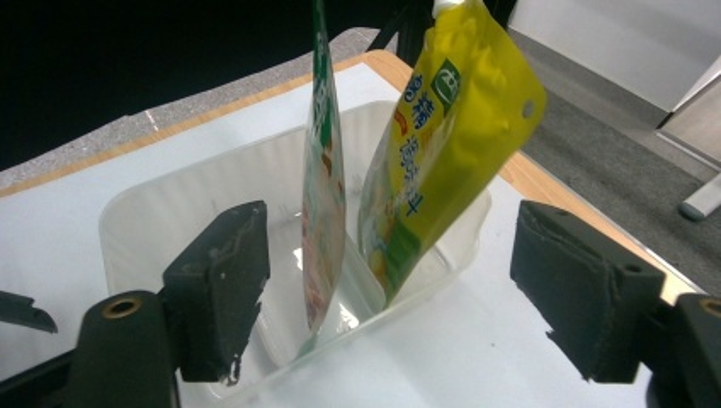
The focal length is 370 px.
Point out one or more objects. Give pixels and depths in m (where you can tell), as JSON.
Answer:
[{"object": "yellow pouch", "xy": [442, 145], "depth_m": 0.183}, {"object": "green pouch", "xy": [323, 170], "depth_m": 0.165}, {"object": "clear tub", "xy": [170, 230]}]

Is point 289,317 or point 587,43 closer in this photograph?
point 289,317

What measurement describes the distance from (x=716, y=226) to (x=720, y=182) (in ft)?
0.529

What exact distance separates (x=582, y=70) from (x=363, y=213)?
1602 millimetres

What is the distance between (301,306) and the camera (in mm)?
296

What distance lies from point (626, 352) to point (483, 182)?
0.327 ft

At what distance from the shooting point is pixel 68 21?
911 mm

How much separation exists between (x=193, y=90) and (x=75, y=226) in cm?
106.9

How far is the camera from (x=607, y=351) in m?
0.069

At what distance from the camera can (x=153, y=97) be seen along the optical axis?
3.928 feet

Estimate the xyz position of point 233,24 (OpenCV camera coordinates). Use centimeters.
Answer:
(-40.4, -57.4, 117.8)

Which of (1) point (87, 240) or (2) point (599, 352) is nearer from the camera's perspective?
(2) point (599, 352)

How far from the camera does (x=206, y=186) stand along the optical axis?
27.4 centimetres

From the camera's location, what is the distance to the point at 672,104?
1319 mm

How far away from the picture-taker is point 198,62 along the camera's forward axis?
119.9cm

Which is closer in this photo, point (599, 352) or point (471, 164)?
point (599, 352)

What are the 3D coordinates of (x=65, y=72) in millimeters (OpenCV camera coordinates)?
(-790, -353, 985)

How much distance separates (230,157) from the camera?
26.8 cm
